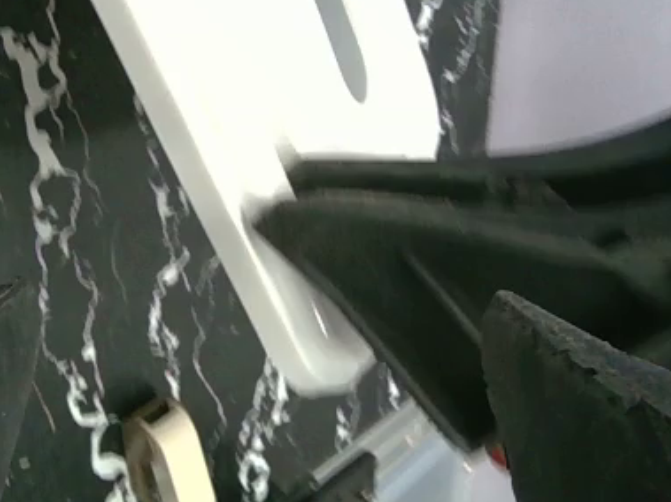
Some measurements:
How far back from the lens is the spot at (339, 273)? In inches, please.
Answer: I'd estimate 7.6 in.
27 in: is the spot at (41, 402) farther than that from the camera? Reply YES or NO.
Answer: NO.
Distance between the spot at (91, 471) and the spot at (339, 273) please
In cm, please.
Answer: Roughly 24.7 cm in a straight line.
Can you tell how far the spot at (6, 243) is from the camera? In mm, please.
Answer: Looks like 304 mm.
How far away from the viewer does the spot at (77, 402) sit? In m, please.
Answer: 0.360 m, roughly.
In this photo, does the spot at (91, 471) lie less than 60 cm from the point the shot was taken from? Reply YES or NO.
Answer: YES.
